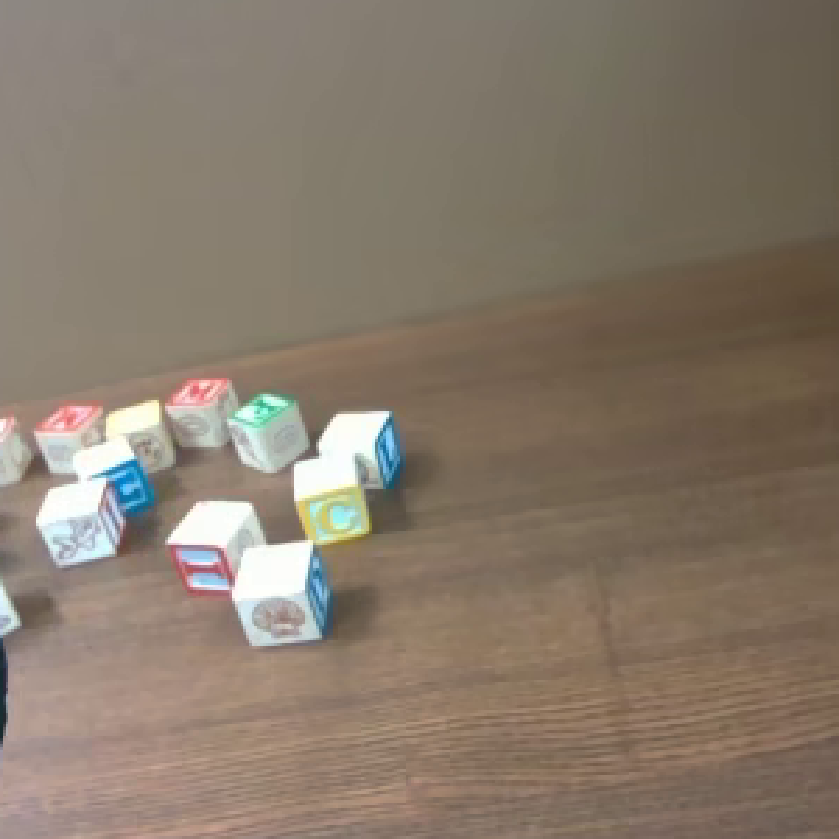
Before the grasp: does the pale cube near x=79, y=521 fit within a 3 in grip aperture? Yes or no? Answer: Yes.
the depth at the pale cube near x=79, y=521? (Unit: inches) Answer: 17.7 in.
